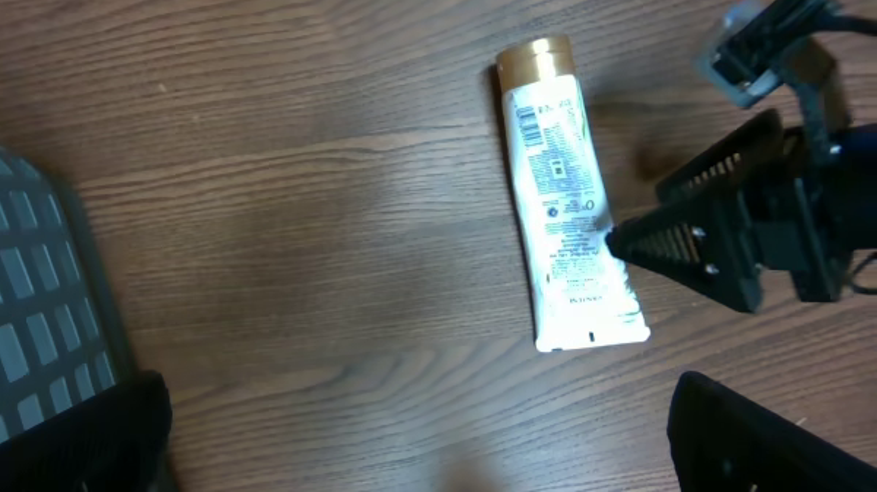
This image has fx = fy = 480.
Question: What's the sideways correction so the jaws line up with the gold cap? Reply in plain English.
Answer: The horizontal offset in the image from the tool tip to the gold cap is 7.8 cm to the right.

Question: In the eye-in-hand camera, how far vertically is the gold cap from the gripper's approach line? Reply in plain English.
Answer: According to the wrist camera, the gold cap sits relative to the claw's center line at 3.8 cm up.

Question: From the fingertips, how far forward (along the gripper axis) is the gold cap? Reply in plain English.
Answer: The approach depth from the fingertips to the gold cap is about 23.9 cm.

